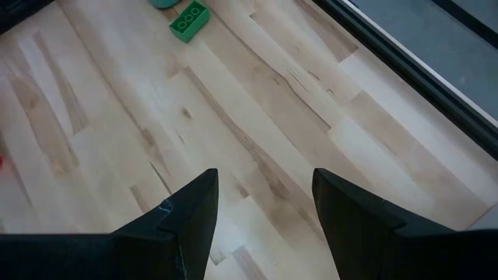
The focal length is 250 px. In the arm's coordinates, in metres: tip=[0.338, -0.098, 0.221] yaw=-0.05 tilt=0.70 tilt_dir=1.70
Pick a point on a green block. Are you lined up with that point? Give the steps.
Green block: at (192, 19)
Going straight down, the gripper lands at: (283, 209)
Offset right in the image ≈ -0.132 m
Offset up in the image ≈ 0.294 m
Image right, in the arm's axes = (cos(yaw), sin(yaw)) = (cos(-0.05), sin(-0.05)) = (0.999, -0.050)
Image up, in the arm's axes = (-sin(yaw), cos(yaw)) = (0.050, 0.999)
Move = offset right · image right + offset up · image up = -0.132 · (0.999, -0.050) + 0.294 · (0.050, 0.999) = (-0.117, 0.300) m
New position = tip + move = (0.338, -0.098) + (-0.117, 0.300) = (0.221, 0.202) m
Distance to move = √((-0.117)² + 0.300²) = 0.322 m
Lined up (within 0.02 m)? 0.322 ≥ 0.02, so no
